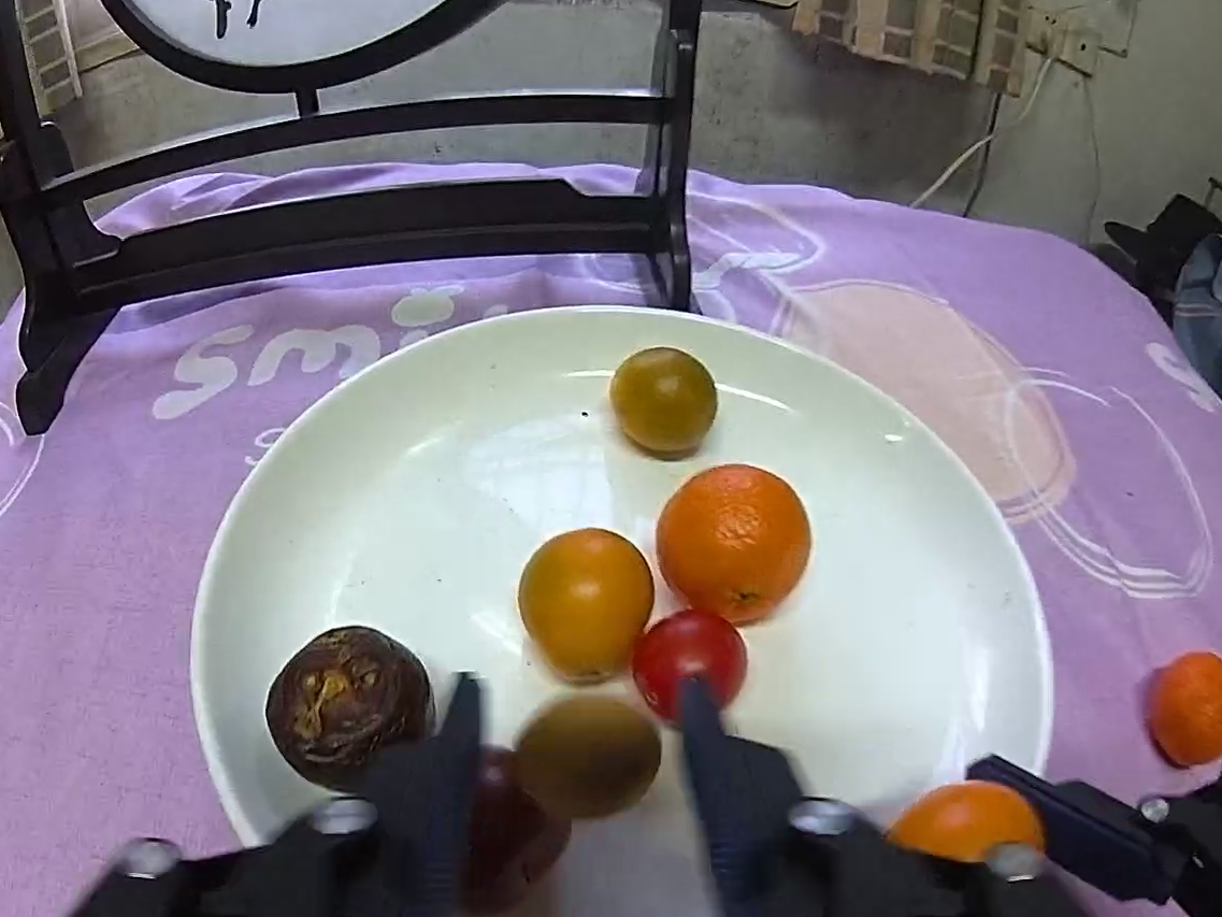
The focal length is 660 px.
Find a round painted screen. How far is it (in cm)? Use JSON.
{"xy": [332, 221], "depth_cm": 29.0}
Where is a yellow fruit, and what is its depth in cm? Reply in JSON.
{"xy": [587, 603], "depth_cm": 16.7}
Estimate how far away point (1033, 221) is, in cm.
86.9
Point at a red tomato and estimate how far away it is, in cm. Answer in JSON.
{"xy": [689, 662], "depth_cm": 16.4}
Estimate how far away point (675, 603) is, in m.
0.195
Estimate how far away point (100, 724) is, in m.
0.166
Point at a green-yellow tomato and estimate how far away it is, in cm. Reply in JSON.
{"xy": [662, 401], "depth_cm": 22.7}
